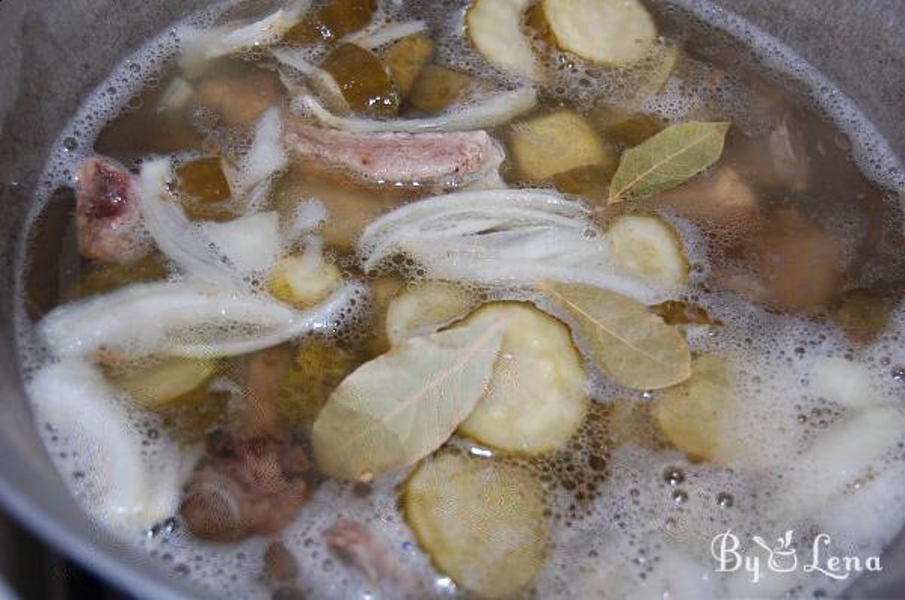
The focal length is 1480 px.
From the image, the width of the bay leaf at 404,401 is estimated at 2.8 cm.
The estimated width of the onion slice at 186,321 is 1.9 cm.
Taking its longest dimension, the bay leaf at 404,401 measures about 5.9 cm.
